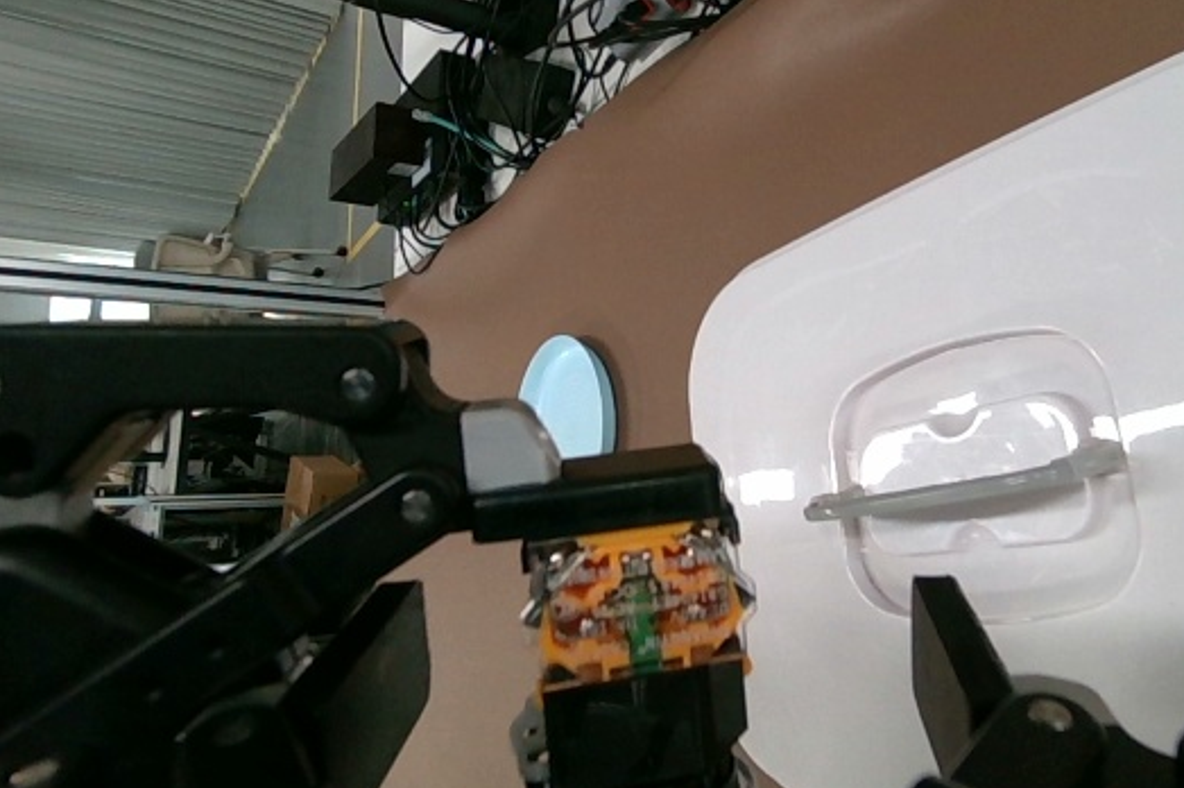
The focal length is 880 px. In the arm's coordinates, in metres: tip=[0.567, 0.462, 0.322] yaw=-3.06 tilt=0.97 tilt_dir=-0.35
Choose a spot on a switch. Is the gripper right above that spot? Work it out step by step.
Switch: at (641, 628)
Going straight down, the gripper lands at: (667, 598)
Offset right in the image ≈ 0.029 m (measured parallel to the ground, though from here the point appears left of the landing spot)
Offset up in the image ≈ 0.000 m
Image right, in the arm's axes = (cos(yaw), sin(yaw)) = (cos(-3.06), sin(-3.06)) = (-0.997, -0.082)
Image up, in the arm's axes = (-sin(yaw), cos(yaw)) = (0.082, -0.997)
Move = offset right × image right + offset up × image up = 0.029 × (-0.997, -0.082) + 0.000 × (0.082, -0.997) = (-0.029, -0.002) m
Target = tip + move = (0.567, 0.462) + (-0.029, -0.002) = (0.538, 0.460) m
Distance to move = √((-0.029)² + (-0.002)²) = 0.029 m
Lined up (within 0.02 m)? 0.029 ≥ 0.02, so no
